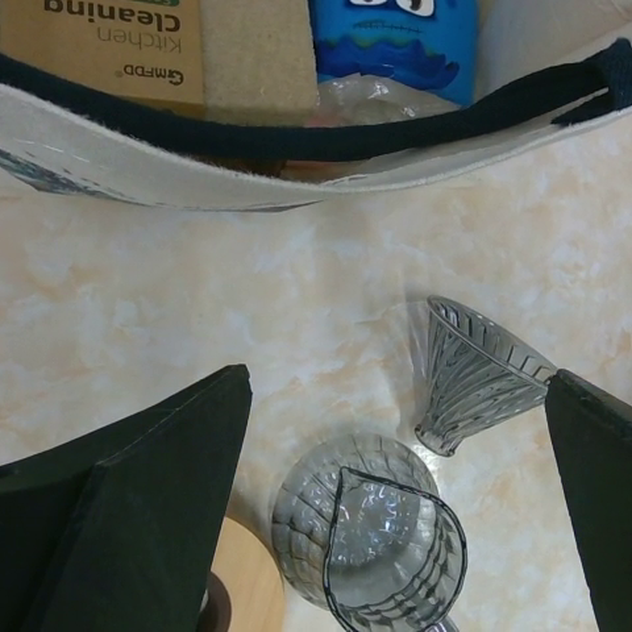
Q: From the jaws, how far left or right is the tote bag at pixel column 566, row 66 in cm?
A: 5.2 to the right
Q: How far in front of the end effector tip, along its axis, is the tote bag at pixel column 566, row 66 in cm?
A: 7.8
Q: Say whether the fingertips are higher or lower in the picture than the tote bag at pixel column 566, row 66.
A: lower
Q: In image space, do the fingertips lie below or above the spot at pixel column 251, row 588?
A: above
